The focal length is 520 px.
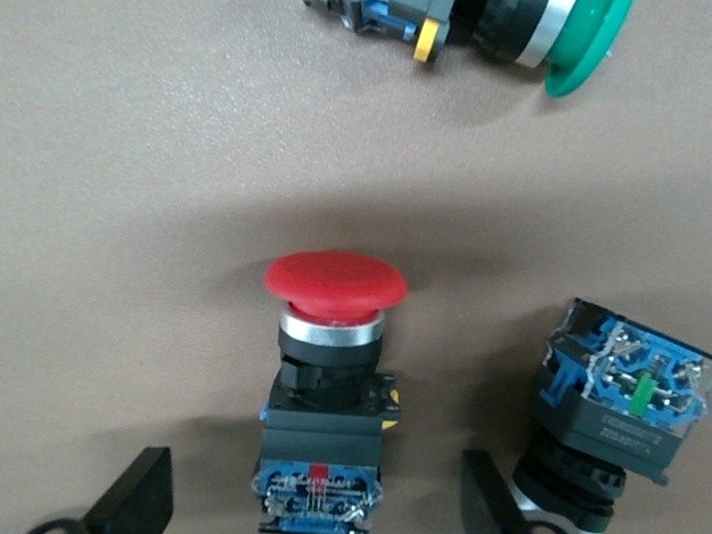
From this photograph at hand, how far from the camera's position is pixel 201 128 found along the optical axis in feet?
0.497

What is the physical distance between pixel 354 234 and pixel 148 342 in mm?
74

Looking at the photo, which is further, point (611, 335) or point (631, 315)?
point (631, 315)

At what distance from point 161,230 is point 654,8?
6.30 inches

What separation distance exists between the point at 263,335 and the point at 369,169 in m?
0.062

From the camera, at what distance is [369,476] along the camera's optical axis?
0.145 meters

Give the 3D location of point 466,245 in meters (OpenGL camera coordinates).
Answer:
(0.035, 0.007, -0.162)

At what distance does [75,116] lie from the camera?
5.86 inches

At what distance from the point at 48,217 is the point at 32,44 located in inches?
1.94

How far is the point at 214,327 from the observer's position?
163 millimetres

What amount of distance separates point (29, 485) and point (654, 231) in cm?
22.1

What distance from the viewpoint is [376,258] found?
0.160m

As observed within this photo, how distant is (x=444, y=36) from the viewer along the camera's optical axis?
0.126m

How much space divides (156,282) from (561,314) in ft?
0.425

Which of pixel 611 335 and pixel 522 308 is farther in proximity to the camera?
pixel 522 308

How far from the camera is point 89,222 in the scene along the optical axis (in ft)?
0.507

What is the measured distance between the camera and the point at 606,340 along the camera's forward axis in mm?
145

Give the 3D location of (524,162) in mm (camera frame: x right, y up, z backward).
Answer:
(51, 32, -158)

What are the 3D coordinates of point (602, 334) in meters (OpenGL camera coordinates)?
(0.070, -0.019, -0.147)

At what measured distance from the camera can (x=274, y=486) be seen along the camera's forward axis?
0.145m
